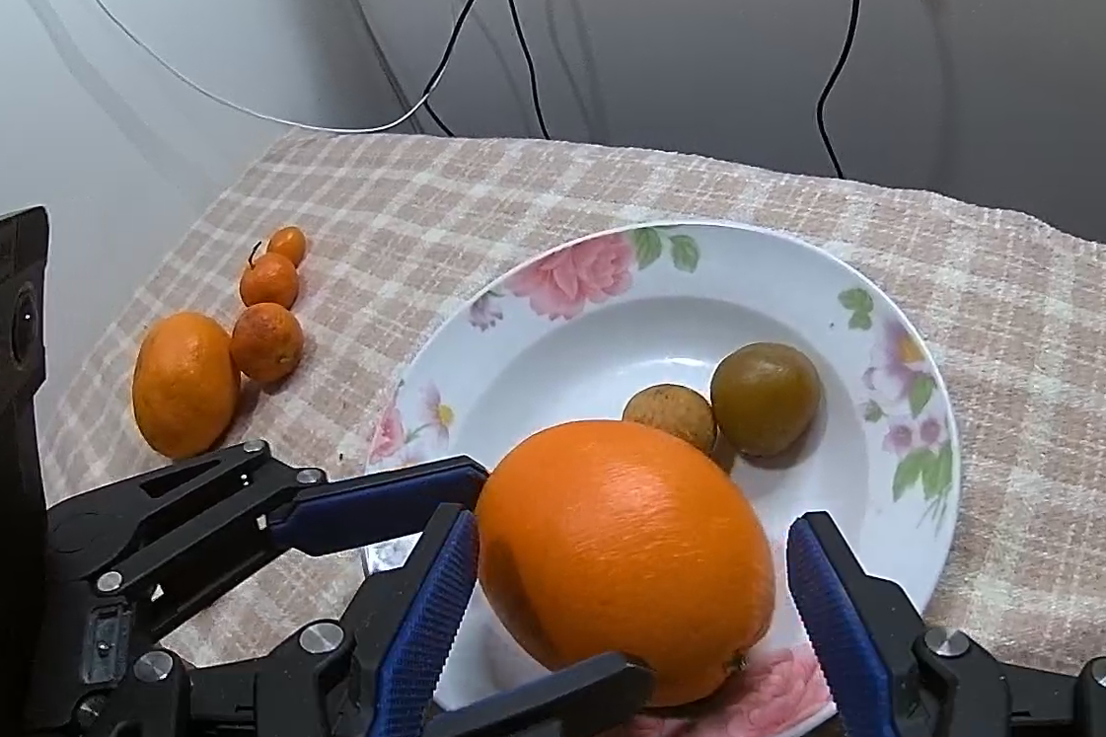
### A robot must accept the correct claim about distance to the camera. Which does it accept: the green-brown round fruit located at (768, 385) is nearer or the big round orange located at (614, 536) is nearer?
The big round orange is nearer.

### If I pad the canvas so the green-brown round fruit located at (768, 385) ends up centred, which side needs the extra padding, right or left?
Right.

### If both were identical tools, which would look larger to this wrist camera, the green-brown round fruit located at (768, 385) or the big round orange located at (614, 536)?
The big round orange.

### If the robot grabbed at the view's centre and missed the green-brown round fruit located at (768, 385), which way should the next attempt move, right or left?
Right.

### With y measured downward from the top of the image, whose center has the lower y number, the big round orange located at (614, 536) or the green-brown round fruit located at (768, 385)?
The green-brown round fruit.

